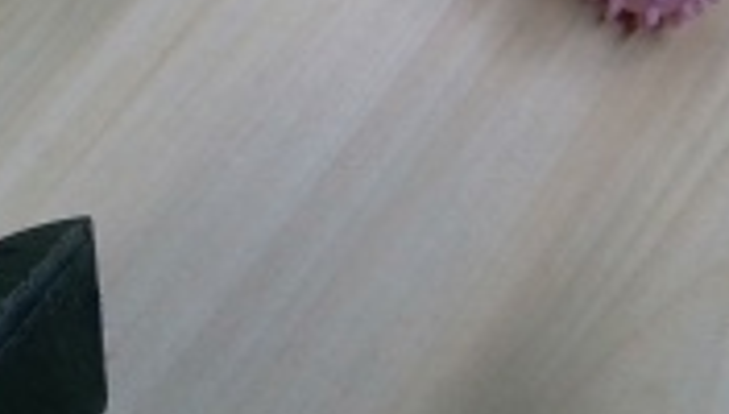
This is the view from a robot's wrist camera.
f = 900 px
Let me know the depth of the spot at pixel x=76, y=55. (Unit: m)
I'd say 0.198 m.
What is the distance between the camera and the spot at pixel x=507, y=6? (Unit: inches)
It's 7.8 in away.
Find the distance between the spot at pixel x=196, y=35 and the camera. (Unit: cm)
Roughly 19.9 cm.
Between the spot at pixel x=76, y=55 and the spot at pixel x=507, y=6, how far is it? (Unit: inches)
Somewhere around 3.8 in.
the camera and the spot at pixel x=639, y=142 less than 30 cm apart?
yes
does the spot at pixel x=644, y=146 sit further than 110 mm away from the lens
yes
